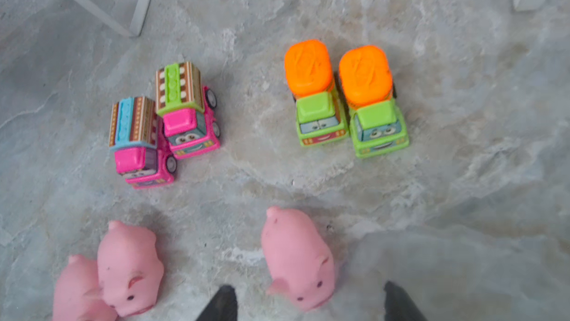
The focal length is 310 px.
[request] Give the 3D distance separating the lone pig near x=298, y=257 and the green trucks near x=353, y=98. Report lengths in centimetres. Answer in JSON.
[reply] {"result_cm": 7.8}
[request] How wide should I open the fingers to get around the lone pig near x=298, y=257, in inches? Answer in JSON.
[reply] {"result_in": 1.2}
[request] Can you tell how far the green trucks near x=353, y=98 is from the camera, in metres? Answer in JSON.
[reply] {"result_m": 0.158}
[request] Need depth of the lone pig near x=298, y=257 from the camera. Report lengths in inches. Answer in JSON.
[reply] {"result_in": 5.9}
